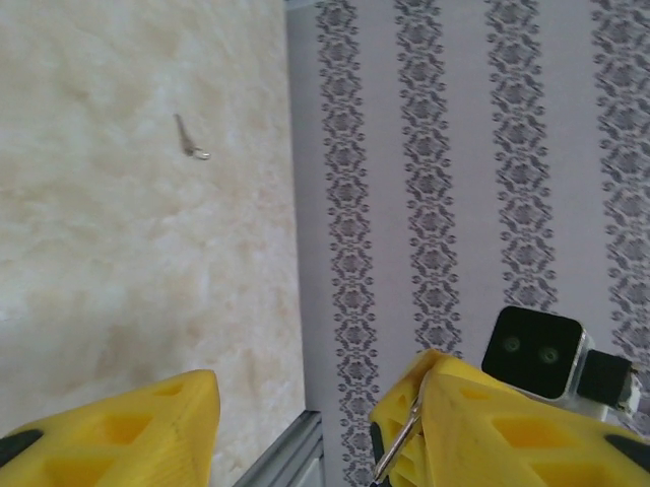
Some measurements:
Roughly how far is the table near <122, 285> from the key near <189, 148> in the actual scene (inches)?

6.1

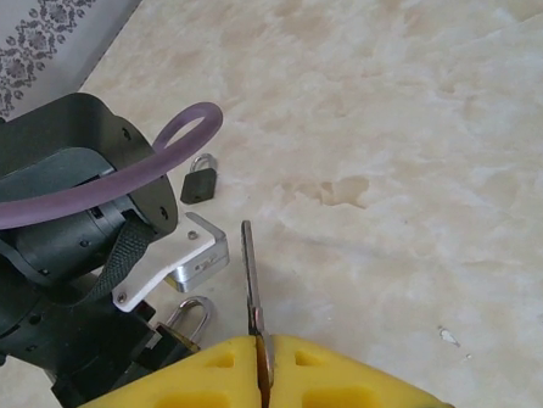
Roughly how far is the surface at <150, 400> from the surface at <67, 51> in the actual scene (inches)?

32.8

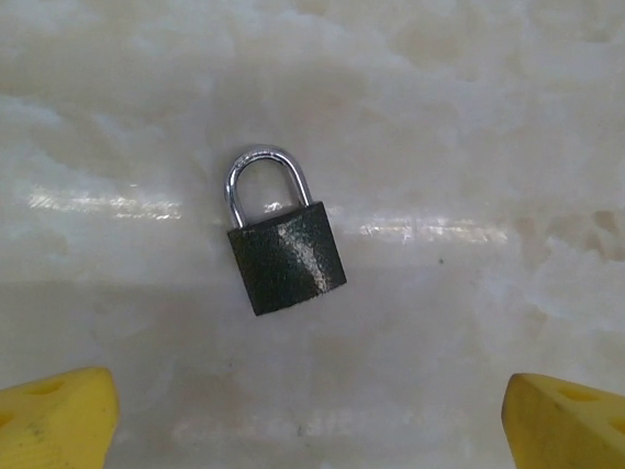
Roughly how far is the padlock near <287, 256> from the surface at <283, 192> in the actual scene (inches)?

0.9

